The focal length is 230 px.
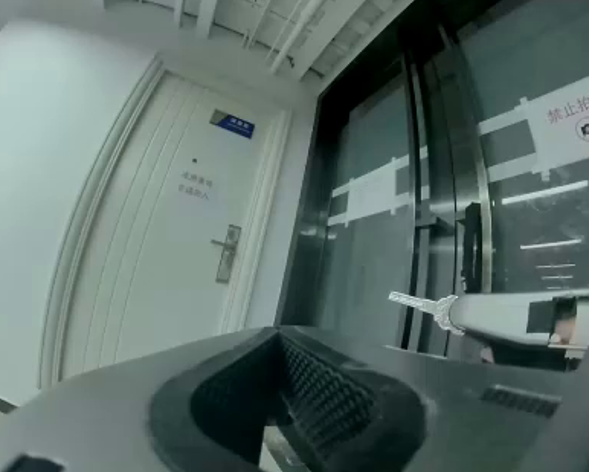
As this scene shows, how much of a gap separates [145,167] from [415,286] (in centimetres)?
136.2

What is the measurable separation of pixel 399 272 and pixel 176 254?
1.05 m

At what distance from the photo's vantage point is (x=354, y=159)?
1.23 meters

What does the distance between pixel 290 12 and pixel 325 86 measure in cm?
59.5

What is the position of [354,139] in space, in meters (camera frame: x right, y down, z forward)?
(0.362, -0.563, 1.271)

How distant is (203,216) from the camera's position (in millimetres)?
1207

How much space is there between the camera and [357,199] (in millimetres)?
1127

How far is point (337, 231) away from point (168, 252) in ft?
2.98

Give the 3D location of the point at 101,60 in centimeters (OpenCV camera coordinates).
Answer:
(-119.7, -108.1, 91.3)

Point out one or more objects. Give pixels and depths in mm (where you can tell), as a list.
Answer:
- key (418, 303)
- door lock (228, 255): 1243 mm

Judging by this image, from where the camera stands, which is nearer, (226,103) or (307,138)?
(226,103)

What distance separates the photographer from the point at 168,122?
44.81 inches

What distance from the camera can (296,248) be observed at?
130.8 centimetres

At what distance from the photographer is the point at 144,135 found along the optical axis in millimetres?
1076

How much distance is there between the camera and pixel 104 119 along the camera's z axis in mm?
940

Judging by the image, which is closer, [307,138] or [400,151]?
[400,151]

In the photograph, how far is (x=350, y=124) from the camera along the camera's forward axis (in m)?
1.37

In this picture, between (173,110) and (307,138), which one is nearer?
(173,110)
